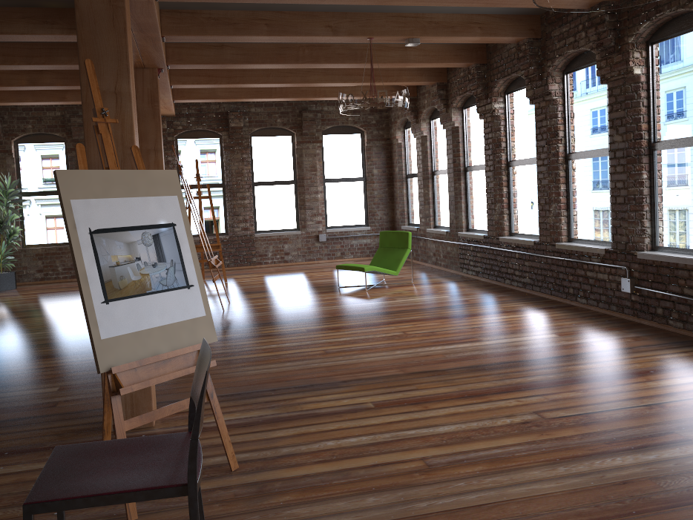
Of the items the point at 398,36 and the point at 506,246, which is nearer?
the point at 398,36

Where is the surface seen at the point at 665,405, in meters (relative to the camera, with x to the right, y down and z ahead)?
(1.95, 0.89, 4.06)

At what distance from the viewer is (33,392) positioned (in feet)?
16.6

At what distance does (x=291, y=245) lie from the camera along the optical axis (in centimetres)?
1357

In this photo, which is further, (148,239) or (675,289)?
(675,289)

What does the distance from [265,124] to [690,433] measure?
35.6ft

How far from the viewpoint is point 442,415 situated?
13.4 feet

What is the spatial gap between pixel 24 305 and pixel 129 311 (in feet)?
24.6

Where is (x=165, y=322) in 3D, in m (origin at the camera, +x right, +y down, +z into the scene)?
(-0.90, 0.31, 3.27)

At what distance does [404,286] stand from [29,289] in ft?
22.1

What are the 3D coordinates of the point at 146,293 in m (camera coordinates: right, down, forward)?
(-0.98, 0.16, 3.23)

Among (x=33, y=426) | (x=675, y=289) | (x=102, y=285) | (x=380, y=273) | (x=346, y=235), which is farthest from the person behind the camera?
(x=346, y=235)

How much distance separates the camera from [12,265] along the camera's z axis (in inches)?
472

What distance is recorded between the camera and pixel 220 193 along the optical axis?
13.3 meters

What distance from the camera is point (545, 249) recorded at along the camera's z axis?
8.06 m

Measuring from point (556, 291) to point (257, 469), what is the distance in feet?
17.7

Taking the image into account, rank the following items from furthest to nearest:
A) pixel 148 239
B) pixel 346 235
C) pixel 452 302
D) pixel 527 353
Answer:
pixel 346 235
pixel 452 302
pixel 527 353
pixel 148 239

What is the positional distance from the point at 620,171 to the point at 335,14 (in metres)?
3.43

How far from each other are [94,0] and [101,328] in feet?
6.79

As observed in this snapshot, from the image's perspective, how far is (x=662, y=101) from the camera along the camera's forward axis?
20.1 feet

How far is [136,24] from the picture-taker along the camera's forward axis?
610 cm

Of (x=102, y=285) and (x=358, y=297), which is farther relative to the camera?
(x=358, y=297)

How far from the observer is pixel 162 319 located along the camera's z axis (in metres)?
3.26
